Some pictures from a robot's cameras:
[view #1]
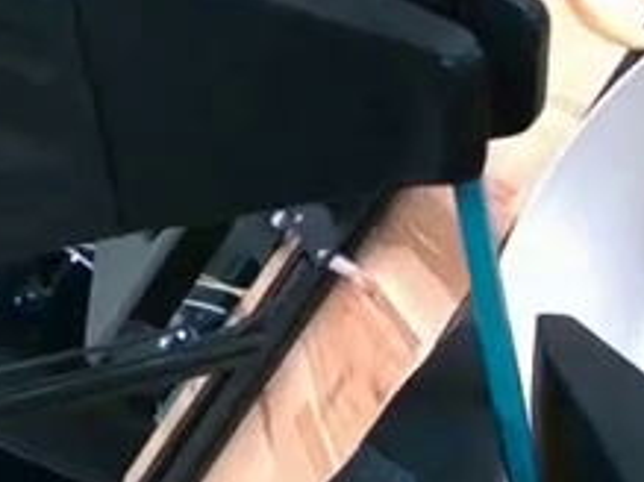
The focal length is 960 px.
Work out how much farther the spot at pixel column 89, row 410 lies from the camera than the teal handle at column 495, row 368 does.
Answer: 66.8 cm, approximately.
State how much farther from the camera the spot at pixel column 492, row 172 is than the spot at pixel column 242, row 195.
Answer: I'd say 45.0 cm.
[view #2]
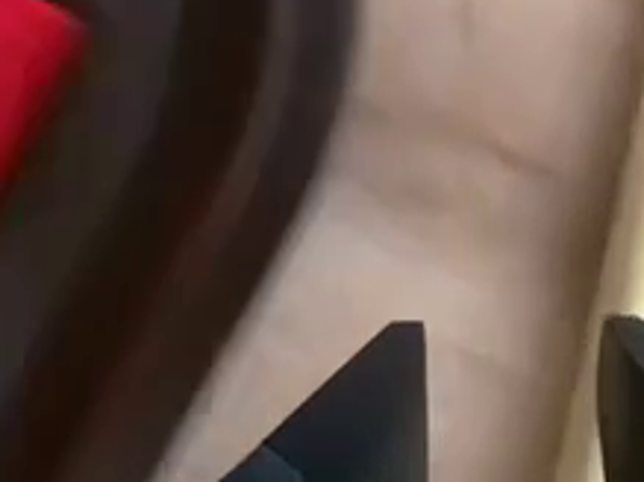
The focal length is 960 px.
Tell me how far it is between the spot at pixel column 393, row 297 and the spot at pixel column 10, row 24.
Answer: I'd say 6.2 cm.
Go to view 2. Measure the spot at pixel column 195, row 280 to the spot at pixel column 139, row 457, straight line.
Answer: 2.7 cm
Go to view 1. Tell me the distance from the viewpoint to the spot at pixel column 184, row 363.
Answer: I'd say 70.5 cm.
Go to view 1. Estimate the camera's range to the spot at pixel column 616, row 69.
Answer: Its depth is about 47.5 cm.
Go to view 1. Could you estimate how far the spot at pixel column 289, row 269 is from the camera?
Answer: The spot at pixel column 289, row 269 sits about 71.3 cm away.
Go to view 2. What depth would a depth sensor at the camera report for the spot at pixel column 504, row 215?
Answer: Maybe 13.4 cm.
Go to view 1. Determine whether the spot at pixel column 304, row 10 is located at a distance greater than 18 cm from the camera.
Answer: No.
